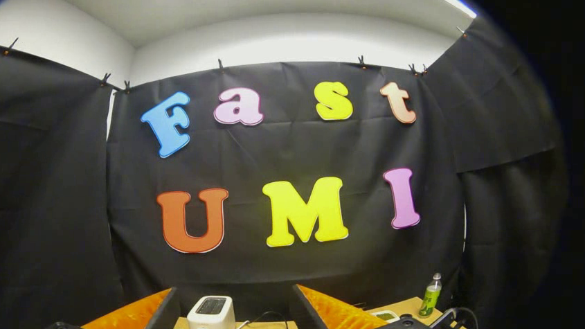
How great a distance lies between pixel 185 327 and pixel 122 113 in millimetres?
1153

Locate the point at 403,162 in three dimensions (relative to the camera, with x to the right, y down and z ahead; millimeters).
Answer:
(501, -27, 908)

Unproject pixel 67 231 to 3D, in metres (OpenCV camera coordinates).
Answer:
(-0.773, 0.243, 0.433)

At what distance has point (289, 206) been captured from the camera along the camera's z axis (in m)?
0.83

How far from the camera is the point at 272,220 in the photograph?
802 mm

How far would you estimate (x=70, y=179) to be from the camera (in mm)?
513

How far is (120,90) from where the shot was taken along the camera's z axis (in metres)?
0.88

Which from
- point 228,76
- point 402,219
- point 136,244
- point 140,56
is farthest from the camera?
point 140,56

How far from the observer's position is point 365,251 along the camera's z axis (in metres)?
0.80

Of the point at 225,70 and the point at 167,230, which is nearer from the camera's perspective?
the point at 167,230

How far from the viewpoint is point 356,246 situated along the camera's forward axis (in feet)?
2.63

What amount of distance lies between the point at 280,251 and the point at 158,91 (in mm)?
1012

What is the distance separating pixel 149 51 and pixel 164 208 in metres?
1.69

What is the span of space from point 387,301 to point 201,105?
1.30 m

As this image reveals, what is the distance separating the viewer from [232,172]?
842mm

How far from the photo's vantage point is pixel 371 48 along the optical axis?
4.241ft

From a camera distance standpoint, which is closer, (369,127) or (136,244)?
(136,244)

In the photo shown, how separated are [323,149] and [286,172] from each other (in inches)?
7.48

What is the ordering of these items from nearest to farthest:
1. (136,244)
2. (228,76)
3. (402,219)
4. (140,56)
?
(136,244), (402,219), (228,76), (140,56)

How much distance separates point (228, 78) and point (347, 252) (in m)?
1.01

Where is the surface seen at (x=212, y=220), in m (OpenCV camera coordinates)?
(-0.296, 0.239, 0.767)

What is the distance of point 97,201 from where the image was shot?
61.7 centimetres

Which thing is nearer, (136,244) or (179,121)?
(136,244)
